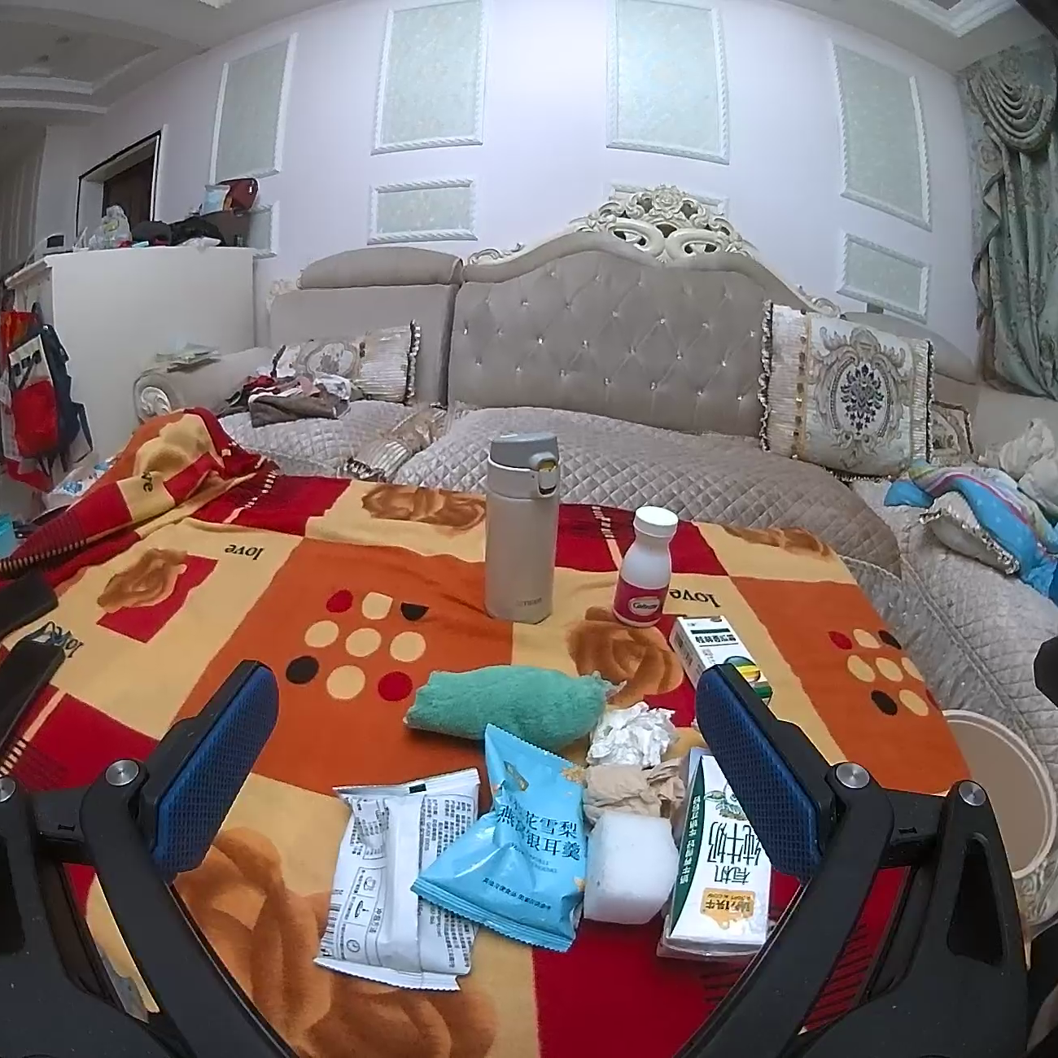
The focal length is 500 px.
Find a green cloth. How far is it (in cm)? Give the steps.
Pixel: (545, 706)
Opposite edges: (417, 693), (600, 715)
Apparent size = sqrt((600 - 417)**2 + (715 - 693)**2) = 184 px
Real size ~ 12.0 cm
Depth = focal length * real size / apparent size = 500 * 12.0 / 184 = 32.6 cm
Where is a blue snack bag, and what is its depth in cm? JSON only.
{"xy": [514, 876], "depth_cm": 20.5}
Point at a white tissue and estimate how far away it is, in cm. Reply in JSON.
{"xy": [636, 736], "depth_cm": 30.5}
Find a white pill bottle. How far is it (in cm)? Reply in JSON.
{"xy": [645, 567], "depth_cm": 43.7}
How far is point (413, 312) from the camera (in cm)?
177.3
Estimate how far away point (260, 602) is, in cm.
46.5
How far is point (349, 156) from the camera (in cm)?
169.9
